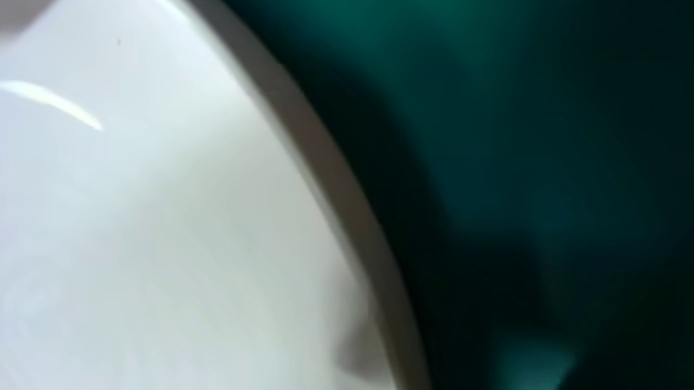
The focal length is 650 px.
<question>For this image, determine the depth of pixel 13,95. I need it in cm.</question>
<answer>12.6cm.</answer>
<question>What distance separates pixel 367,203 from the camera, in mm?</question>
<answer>I'd estimate 100mm.</answer>
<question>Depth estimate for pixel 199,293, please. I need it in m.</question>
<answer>Roughly 0.119m from the viewpoint.</answer>
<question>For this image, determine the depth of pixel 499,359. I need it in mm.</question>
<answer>Approximately 98mm.</answer>
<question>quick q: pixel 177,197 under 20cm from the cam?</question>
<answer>yes</answer>
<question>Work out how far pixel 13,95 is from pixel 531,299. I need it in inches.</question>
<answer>Straight line: 3.9in.</answer>
